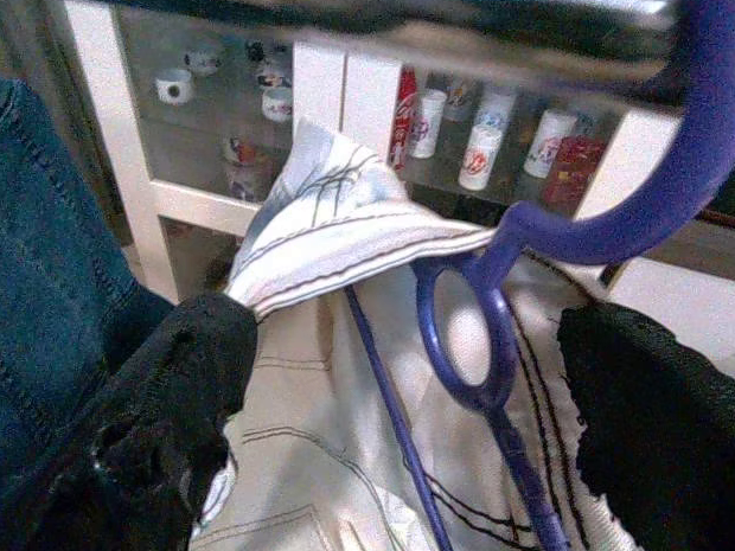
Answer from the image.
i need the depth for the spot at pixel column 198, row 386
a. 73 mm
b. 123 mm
a
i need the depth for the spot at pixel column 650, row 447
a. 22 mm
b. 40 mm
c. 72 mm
c
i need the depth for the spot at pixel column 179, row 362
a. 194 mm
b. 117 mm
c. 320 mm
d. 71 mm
d
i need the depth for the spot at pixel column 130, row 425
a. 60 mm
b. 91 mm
a
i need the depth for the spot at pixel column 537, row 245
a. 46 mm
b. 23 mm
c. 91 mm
c
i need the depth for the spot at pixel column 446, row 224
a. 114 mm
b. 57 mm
a
